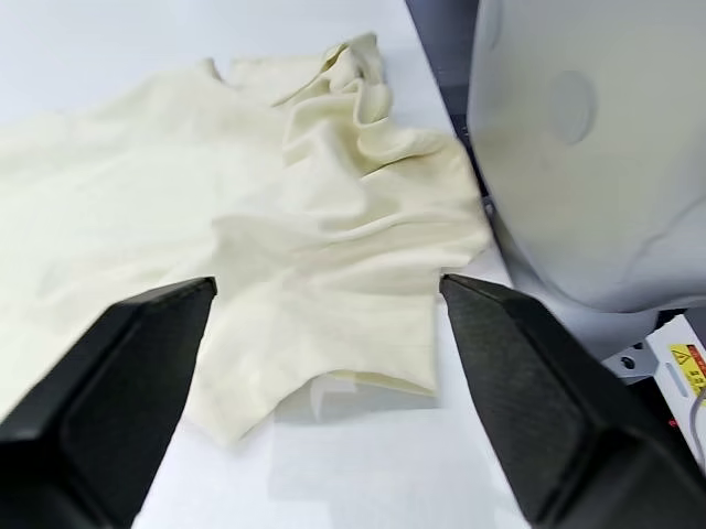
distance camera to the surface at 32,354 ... 17.3 centimeters
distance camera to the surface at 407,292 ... 18.4 centimeters
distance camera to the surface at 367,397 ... 15.5 centimeters
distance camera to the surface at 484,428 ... 7.6 centimeters
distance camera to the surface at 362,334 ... 16.9 centimeters
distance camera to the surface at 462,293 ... 8.9 centimeters
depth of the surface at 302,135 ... 24.7 centimeters
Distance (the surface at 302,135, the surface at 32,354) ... 20.9 centimeters
